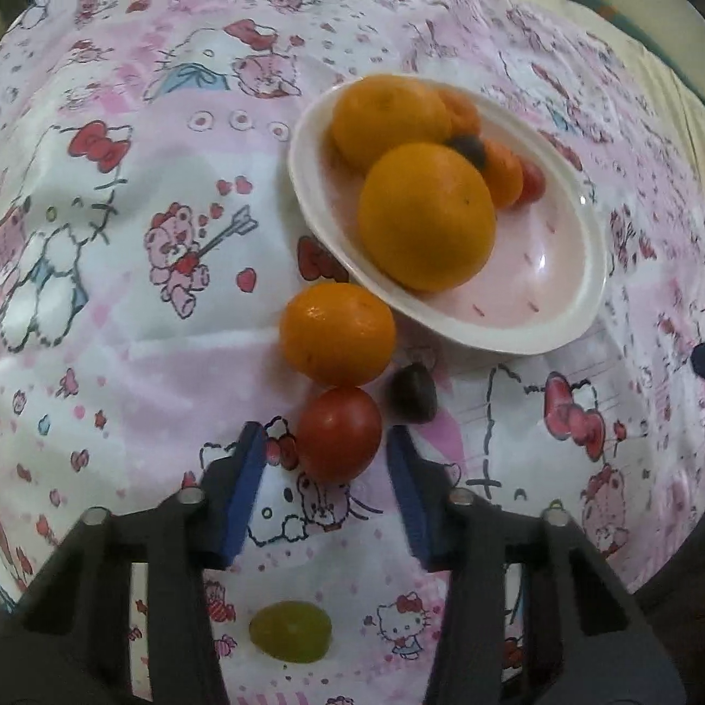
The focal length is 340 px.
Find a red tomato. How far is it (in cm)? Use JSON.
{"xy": [338, 434], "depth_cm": 11.4}
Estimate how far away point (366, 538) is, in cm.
12.5
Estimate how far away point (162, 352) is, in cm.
12.4
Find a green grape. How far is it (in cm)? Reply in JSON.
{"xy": [290, 632], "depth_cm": 9.1}
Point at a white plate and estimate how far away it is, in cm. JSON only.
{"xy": [588, 303], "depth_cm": 14.0}
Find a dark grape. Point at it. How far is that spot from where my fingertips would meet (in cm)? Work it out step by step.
Where the fingertips would meet: at (324, 435), depth ≈ 13.1 cm
Dark grape: at (412, 392), depth ≈ 13.1 cm
Forward = object depth − fingertip depth = 13.1 − 13.1 = 0.0 cm
Right of the fingertips ≈ 3.6 cm
Down from the fingertips ≈ -1.7 cm
Straight-line distance = √(forward² + right² + down²) = √(0.0² + 3.6² + (-1.7)²) = 4.0 cm
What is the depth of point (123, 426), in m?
0.114
